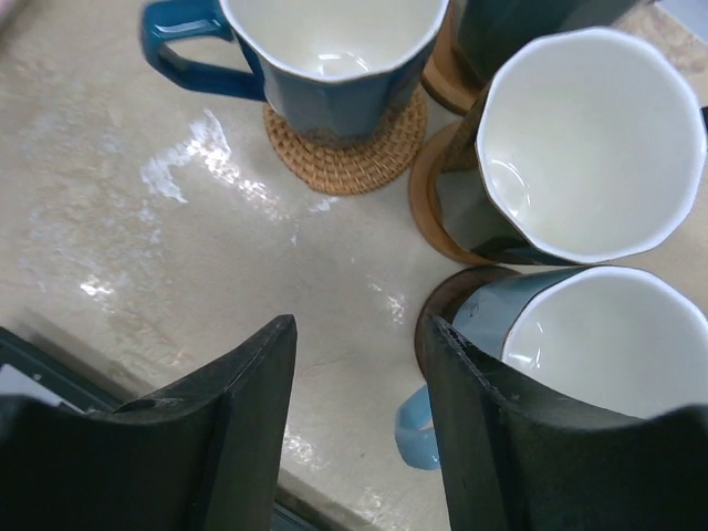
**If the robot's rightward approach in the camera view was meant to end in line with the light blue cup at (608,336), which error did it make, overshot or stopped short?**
Stopped short.

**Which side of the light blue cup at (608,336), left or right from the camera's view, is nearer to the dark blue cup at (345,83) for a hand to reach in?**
Left.

